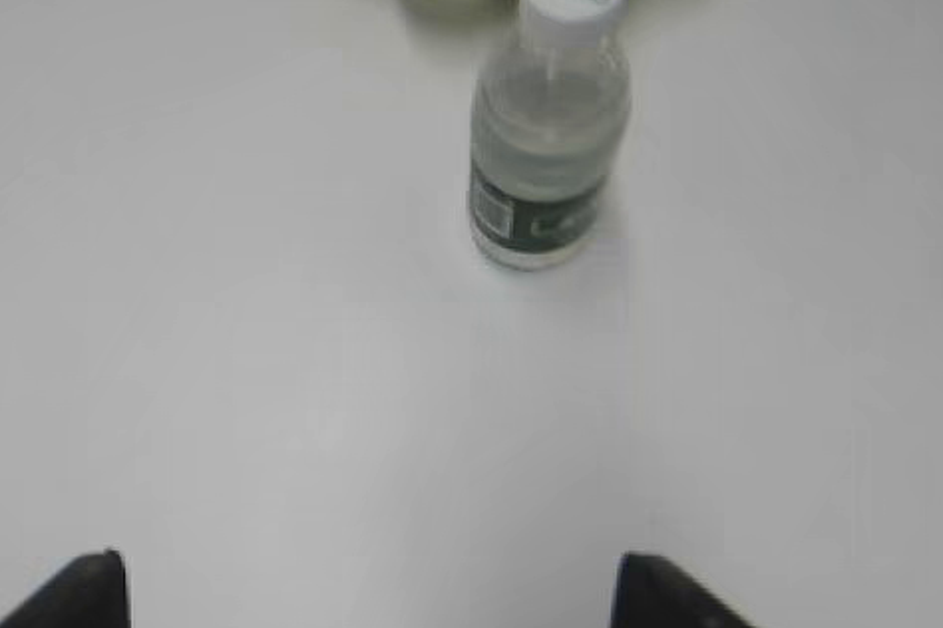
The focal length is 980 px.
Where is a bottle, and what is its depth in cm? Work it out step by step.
Position in the image: (552, 94)
Opposite edges: (478, 80), (623, 128)
Apparent span = sqrt((623 - 478)^2 + (128 - 80)^2) = 153 px
Physical span ≈ 5.6 cm
Depth = focal length * physical span / apparent span = 980 * 5.6 / 153 = 35.9 cm
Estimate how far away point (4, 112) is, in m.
0.513
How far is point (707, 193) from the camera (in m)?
0.456
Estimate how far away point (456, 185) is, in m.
0.472
